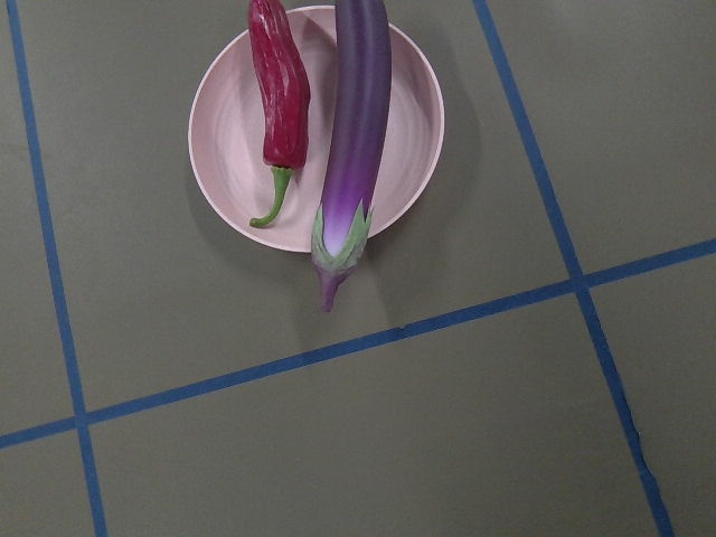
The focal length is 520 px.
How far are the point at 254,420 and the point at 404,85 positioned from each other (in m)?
0.288

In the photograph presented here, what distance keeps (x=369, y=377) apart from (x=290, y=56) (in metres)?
0.247

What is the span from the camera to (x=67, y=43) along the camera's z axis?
0.472 meters

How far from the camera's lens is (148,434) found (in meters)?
0.412

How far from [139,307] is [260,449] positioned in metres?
0.153

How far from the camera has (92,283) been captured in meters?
0.436

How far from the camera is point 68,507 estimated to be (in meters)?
0.413

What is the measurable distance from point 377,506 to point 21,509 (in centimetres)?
29.0

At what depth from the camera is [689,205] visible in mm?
380

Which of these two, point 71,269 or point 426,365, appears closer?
point 426,365

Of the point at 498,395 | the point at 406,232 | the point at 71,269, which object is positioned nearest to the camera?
the point at 498,395

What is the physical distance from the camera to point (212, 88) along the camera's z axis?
0.417 meters

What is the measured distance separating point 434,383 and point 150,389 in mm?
226

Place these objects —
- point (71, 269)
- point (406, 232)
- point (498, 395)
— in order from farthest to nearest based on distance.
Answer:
point (71, 269) → point (406, 232) → point (498, 395)

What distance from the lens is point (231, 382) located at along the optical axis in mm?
409

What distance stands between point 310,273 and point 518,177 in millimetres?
178

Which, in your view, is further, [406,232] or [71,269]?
[71,269]

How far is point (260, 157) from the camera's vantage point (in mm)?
427

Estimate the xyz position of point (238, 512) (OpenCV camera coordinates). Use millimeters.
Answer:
(-91, 184, 395)

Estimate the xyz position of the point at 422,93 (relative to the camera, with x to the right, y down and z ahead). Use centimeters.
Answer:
(5.0, -13.7, 40.2)

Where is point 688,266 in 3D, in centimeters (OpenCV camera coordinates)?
(23.9, -0.3, 37.5)

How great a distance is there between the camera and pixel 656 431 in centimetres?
36.3
